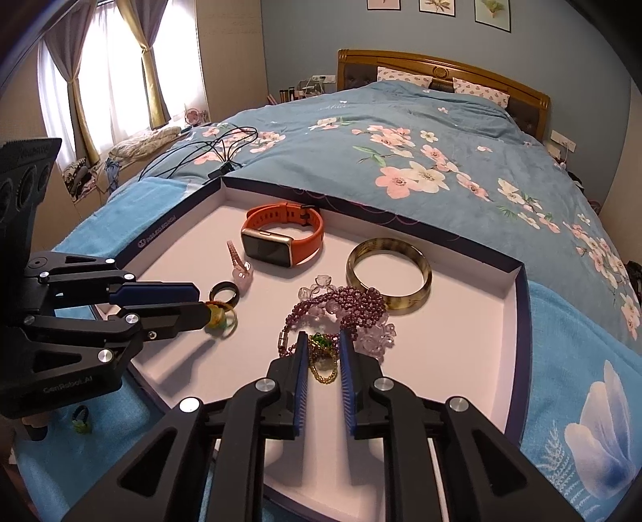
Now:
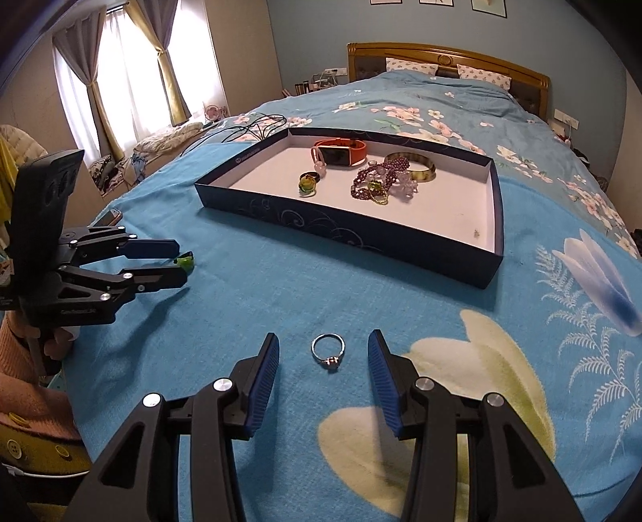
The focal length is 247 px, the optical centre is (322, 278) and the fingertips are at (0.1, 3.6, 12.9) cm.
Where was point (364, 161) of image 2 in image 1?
[316, 256]
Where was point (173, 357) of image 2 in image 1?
out of view
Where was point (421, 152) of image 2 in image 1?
[411, 241]
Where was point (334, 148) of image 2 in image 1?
[266, 238]
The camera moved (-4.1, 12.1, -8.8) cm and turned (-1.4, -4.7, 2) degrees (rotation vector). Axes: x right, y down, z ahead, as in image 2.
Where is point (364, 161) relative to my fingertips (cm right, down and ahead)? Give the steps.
Match in image 1: (316, 256)
Lens distortion: too large to triangulate
Estimated depth ≈ 28.1 cm
Right of the camera ≈ 5.2 cm
Down from the camera ≈ -14.6 cm
Offset = (right, down, depth) − fingertips = (5.2, -14.6, 28.1) − (0.1, 3.6, 12.9) = (5.1, -18.2, 15.2) cm
Between the fingers? no
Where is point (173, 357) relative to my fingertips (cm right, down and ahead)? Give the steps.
Match in image 1: out of view, so can't triangulate
Estimated depth ≈ 13.9 cm
Right of the camera ≈ -10.1 cm
Down from the camera ≈ 5.3 cm
Offset = (right, down, depth) − fingertips = (-10.1, 5.3, 13.9) − (0.1, 3.6, 12.9) = (-10.2, 1.7, 1.0) cm
Between the fingers? no
